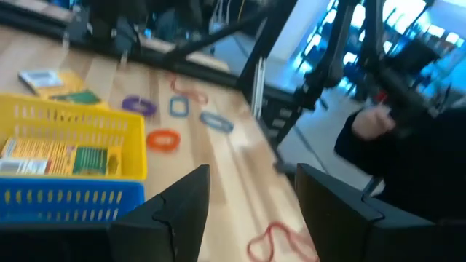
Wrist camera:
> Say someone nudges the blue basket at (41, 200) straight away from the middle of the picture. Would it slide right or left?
left
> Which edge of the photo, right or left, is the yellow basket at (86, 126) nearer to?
left
